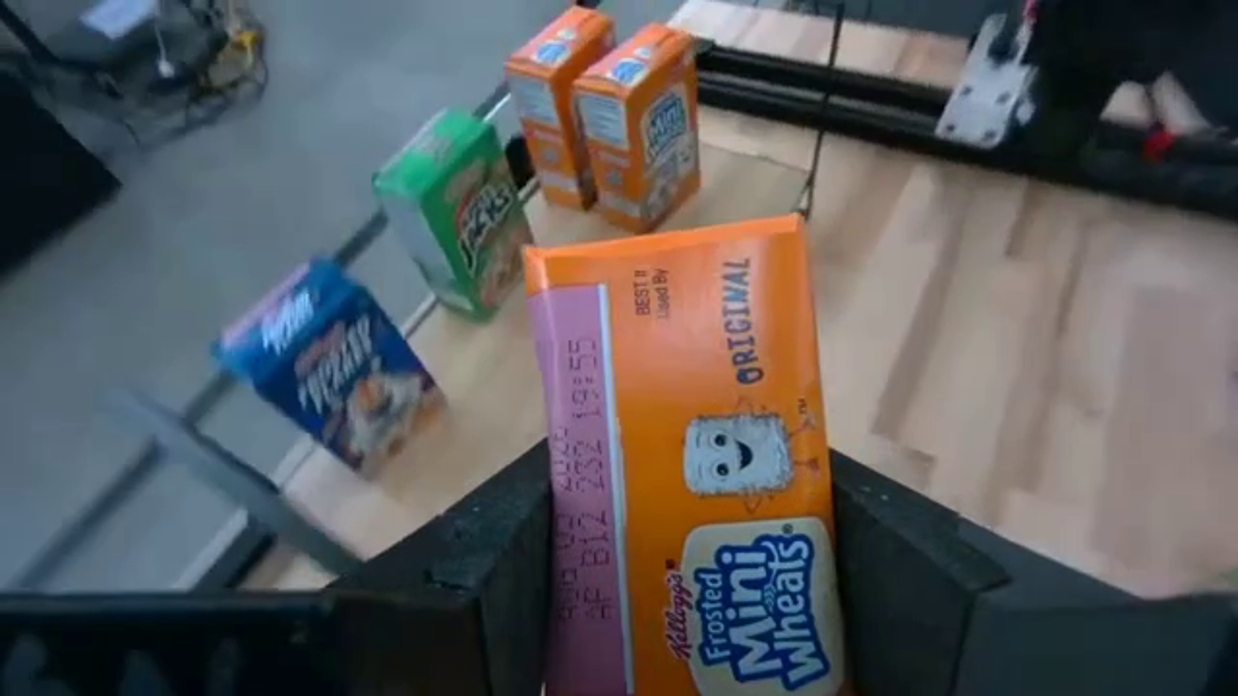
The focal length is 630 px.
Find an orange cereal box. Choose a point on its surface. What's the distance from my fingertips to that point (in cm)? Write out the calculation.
Where the fingertips would meet: pixel (682, 463), depth: about 11.0 cm
Orange cereal box: pixel (672, 316), depth: about 8.6 cm
Ahead = object depth - fingertip depth = 8.6 - 11.0 = -2.4 cm
Right of the fingertips: about -0.4 cm
Down from the fingertips: about -2.4 cm
Distance = sqrt(ahead^2 + right^2 + down^2) = sqrt((-2.4)^2 + (-0.4)^2 + (-2.4)^2) = 3.4 cm
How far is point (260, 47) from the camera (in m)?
2.613
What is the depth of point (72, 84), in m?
2.554
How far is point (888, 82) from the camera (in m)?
0.577
